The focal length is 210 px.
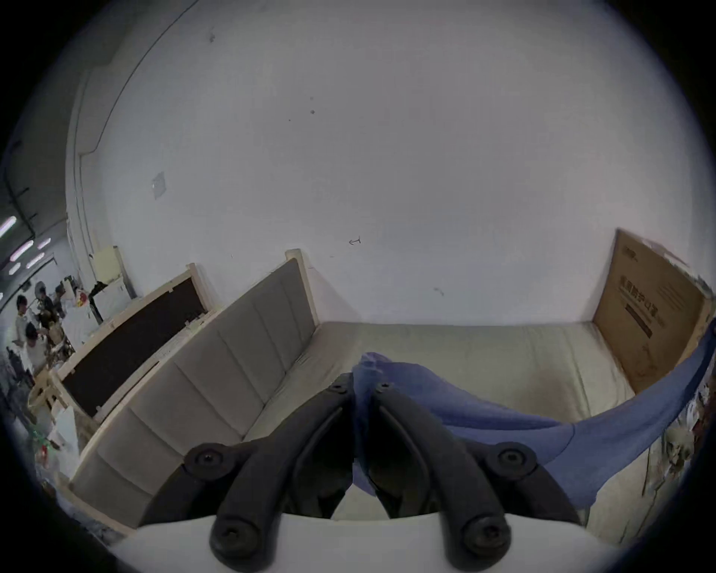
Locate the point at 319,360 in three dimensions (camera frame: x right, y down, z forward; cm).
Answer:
(-15.4, 29.4, 80.9)

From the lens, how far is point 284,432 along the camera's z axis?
0.060 metres

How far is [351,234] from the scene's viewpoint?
81.8 cm

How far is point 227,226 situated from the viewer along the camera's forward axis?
0.943 metres

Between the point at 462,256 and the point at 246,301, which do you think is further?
the point at 462,256

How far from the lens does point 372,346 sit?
0.848 metres

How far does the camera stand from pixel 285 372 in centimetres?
75.3

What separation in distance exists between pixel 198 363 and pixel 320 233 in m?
0.650

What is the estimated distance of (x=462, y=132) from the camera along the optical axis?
53.3 cm

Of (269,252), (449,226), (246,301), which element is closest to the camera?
(246,301)

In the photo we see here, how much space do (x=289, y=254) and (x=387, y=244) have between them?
0.423 m

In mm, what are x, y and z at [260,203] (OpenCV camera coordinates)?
(-439, -377, 842)

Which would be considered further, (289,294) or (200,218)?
(200,218)

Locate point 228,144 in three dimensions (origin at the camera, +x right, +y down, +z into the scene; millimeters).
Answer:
(-612, -675, 726)

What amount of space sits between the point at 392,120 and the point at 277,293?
742mm

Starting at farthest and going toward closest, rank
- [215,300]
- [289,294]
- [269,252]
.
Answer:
[215,300], [269,252], [289,294]

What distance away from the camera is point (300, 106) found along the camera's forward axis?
1.971ft

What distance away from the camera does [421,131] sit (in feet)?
1.865

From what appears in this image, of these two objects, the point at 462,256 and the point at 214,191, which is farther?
the point at 214,191

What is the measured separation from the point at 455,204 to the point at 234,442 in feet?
3.526

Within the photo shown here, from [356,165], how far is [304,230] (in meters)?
0.342

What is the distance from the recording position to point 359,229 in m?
0.802

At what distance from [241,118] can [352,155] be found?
1.897ft
